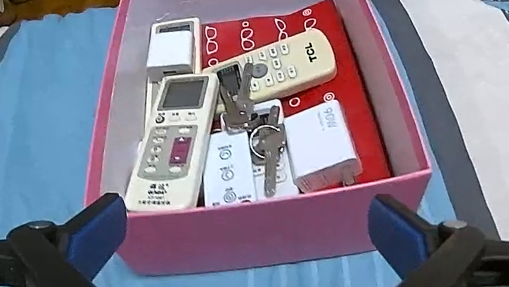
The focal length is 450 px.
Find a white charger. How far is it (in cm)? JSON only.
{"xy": [321, 149], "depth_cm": 32.0}
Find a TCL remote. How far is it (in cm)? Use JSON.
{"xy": [286, 65], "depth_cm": 39.5}
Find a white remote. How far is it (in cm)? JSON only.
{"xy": [172, 140], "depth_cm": 34.2}
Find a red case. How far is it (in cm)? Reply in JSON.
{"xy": [351, 110], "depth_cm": 35.8}
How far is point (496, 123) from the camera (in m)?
0.36
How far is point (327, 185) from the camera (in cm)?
32.2
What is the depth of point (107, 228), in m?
0.12
